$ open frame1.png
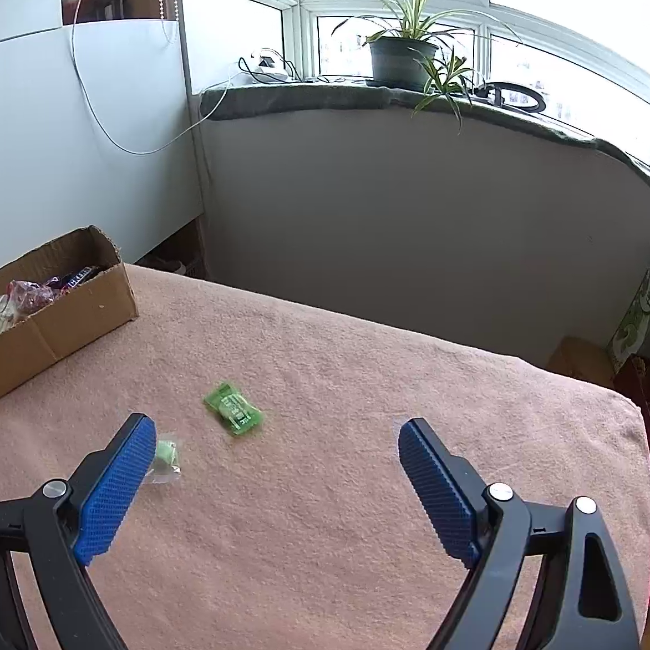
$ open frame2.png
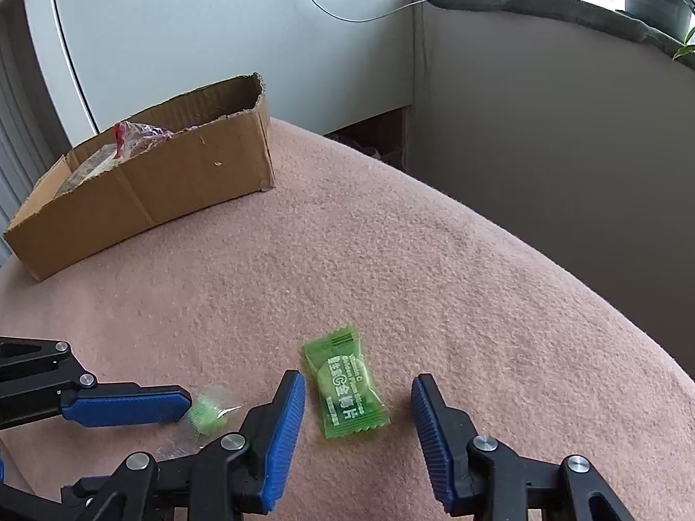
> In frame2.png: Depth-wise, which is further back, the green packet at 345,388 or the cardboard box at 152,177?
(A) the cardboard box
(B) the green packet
A
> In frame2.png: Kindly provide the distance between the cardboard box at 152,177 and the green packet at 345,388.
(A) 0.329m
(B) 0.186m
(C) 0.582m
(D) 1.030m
B
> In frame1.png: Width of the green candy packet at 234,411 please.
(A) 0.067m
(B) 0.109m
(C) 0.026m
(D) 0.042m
C
